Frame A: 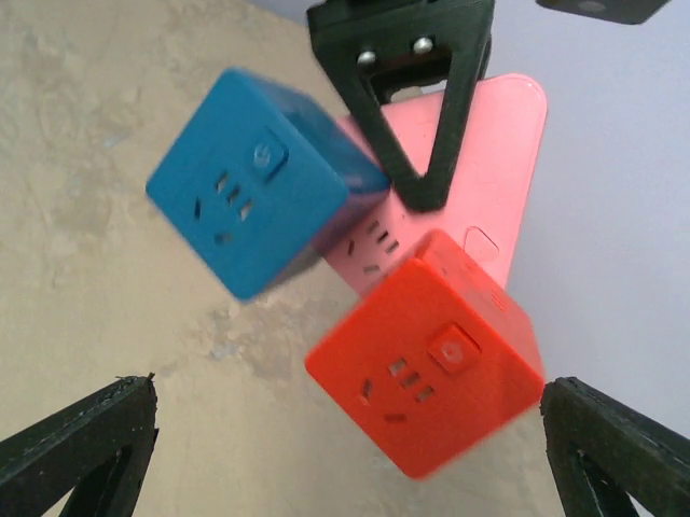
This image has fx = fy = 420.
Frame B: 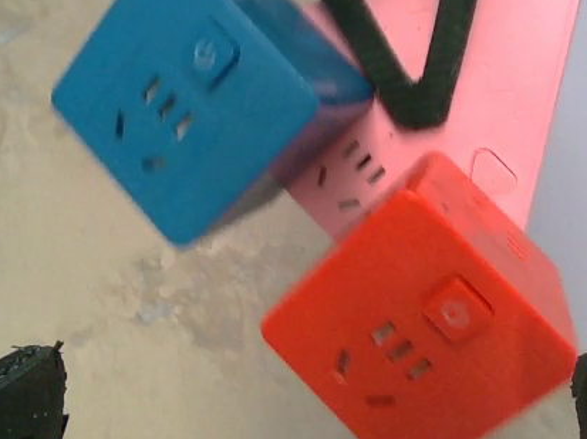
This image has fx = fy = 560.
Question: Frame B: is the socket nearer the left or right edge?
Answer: Right

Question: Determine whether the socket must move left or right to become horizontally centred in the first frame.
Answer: Left

